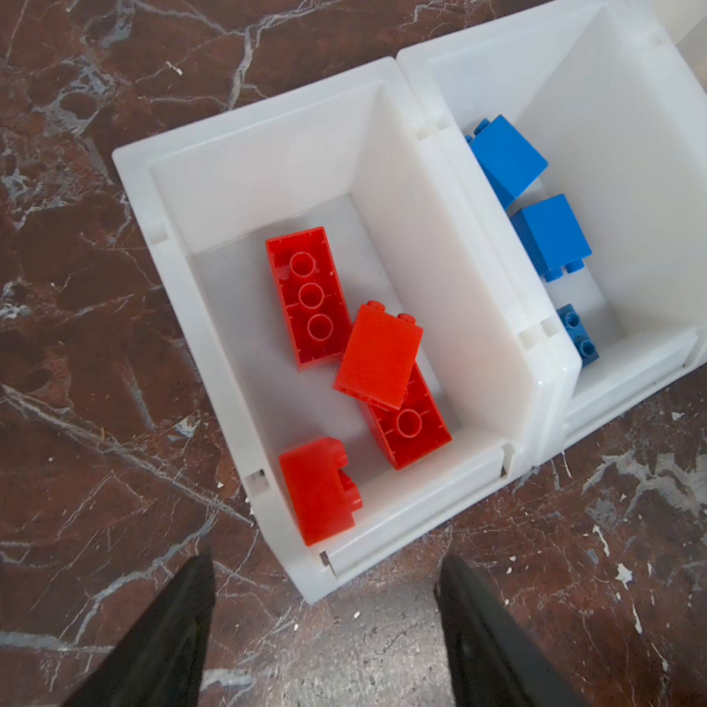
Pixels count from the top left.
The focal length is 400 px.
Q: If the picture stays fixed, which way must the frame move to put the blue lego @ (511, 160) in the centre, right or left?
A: Right
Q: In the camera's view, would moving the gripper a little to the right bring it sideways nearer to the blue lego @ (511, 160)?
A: Yes
